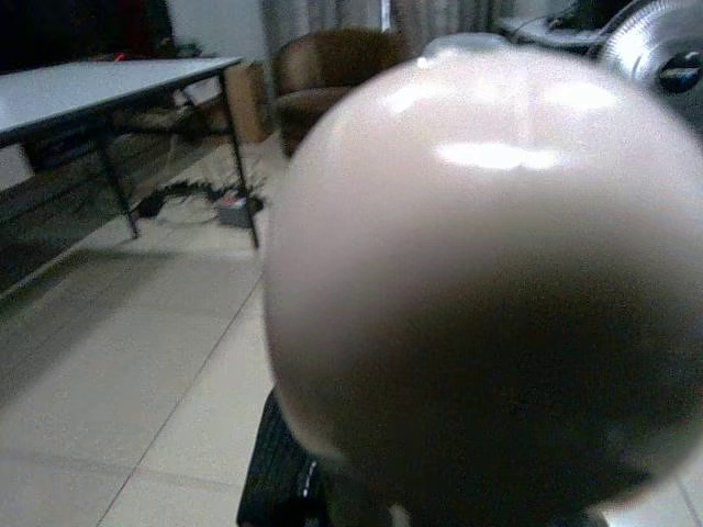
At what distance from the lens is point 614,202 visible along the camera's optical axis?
57mm

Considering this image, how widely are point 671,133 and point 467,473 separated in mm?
61

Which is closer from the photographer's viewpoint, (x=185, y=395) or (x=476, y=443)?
(x=476, y=443)

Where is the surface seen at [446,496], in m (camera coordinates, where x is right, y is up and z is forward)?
(0.014, -0.037, 0.070)

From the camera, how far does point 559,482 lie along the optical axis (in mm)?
69

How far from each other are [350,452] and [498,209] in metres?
0.045

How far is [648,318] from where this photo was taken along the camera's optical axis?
5.8 centimetres

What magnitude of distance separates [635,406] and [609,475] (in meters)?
0.016

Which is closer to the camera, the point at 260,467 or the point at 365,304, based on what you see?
the point at 365,304

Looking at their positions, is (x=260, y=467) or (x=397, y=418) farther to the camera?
(x=260, y=467)

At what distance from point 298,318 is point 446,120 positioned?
0.037 m

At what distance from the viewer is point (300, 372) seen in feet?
0.246

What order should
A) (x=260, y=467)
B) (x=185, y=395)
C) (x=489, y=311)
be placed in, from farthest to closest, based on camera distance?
(x=185, y=395)
(x=260, y=467)
(x=489, y=311)

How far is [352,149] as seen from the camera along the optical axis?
0.220ft

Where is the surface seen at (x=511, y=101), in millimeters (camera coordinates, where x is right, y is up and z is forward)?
(23, 24, 66)

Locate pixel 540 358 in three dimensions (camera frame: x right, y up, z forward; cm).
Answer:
(2.4, -1.2, 5.7)

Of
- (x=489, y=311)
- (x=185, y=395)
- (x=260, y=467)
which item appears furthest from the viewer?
(x=185, y=395)

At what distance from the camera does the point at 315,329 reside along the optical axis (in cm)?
6.8

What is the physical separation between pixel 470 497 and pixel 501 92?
0.063m

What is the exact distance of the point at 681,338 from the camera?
0.224ft

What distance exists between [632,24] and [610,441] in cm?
131.3

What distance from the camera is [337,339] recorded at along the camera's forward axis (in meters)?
0.065

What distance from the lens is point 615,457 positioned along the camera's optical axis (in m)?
0.068
